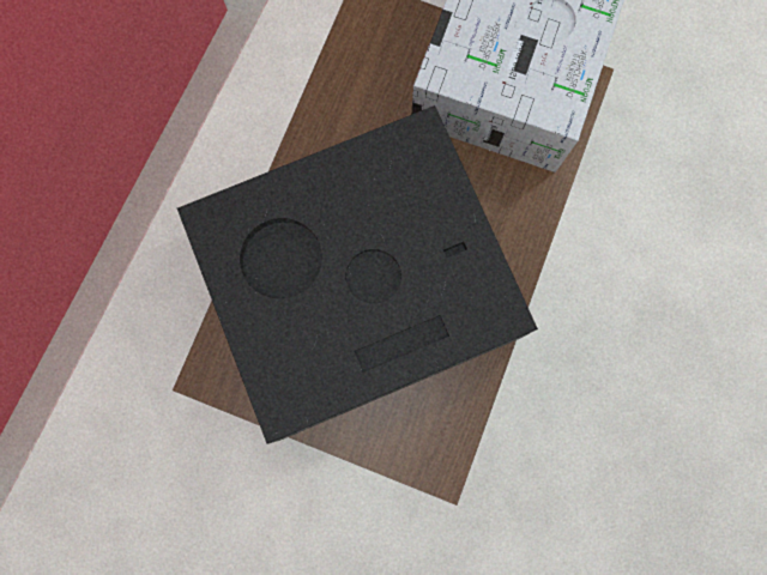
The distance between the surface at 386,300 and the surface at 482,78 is 15 cm.
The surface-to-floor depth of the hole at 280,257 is 1 cm.
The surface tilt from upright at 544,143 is 0°.
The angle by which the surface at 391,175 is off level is 0°.
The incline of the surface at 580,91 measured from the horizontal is 0°.
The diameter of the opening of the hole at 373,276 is 3 cm.
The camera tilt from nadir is 10°.
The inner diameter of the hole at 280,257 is 5 cm.
